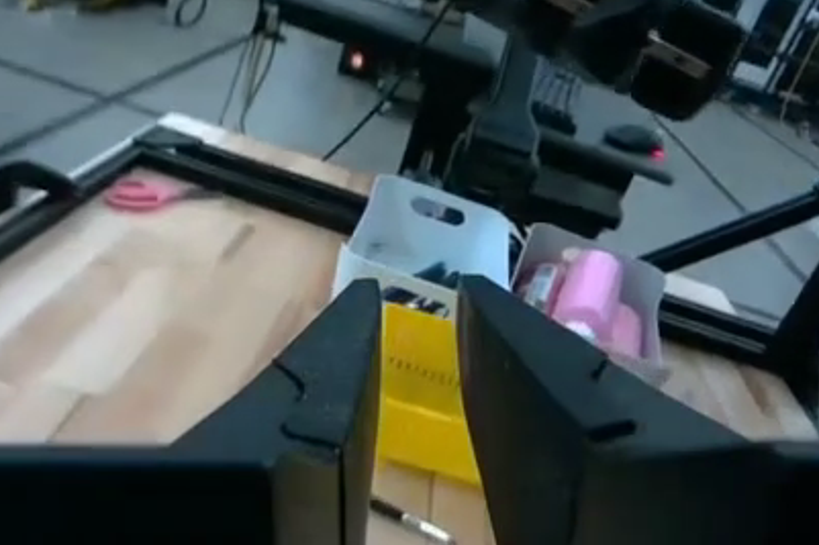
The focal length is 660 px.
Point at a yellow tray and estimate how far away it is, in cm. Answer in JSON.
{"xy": [423, 439], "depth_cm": 41.9}
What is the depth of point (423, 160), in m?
1.121
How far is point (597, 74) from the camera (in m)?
0.363
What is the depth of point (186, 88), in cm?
338.5
